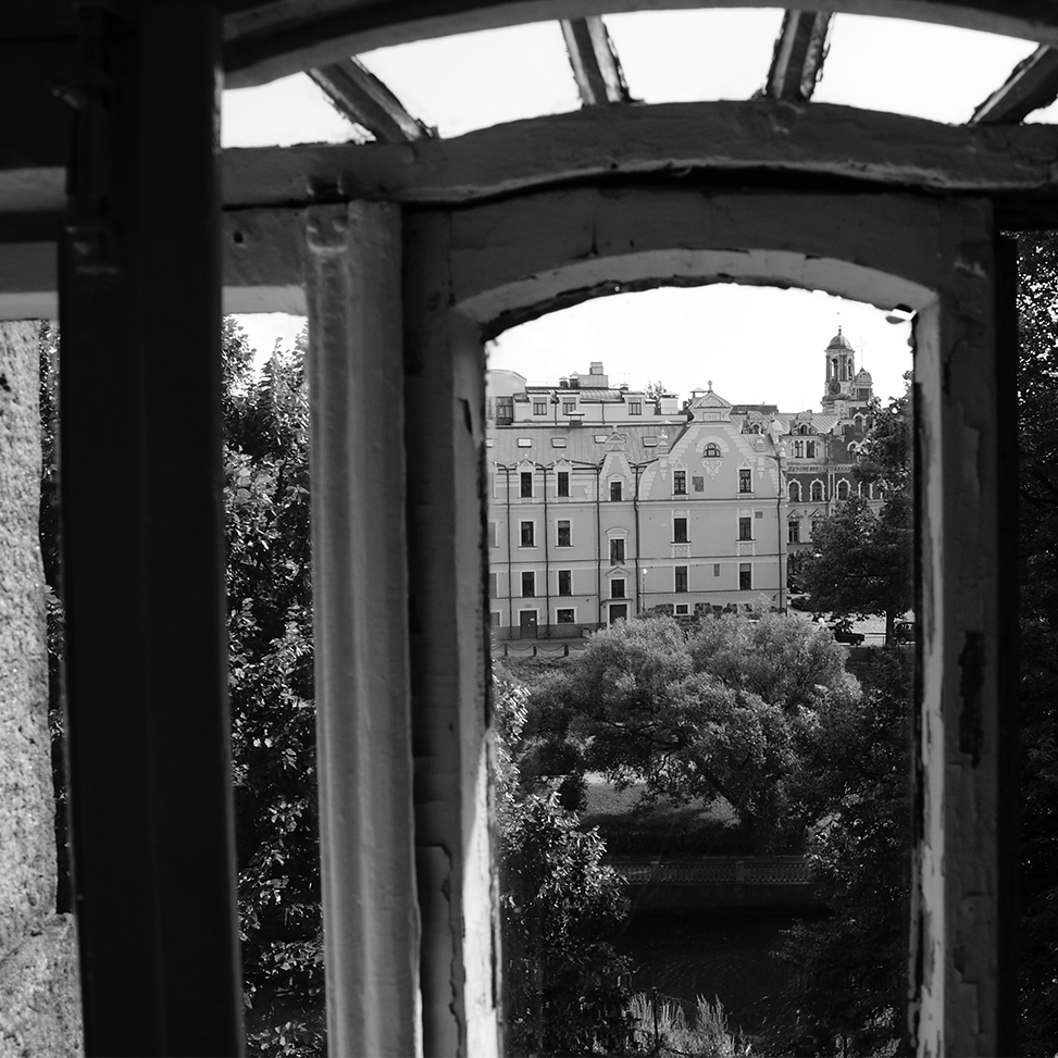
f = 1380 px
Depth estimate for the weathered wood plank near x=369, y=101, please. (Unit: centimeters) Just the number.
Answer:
191.6
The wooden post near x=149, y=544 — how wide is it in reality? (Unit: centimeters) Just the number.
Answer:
16.4
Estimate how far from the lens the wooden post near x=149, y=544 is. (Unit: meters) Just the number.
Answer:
1.536
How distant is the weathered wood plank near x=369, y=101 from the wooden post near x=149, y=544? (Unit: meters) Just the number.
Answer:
0.733
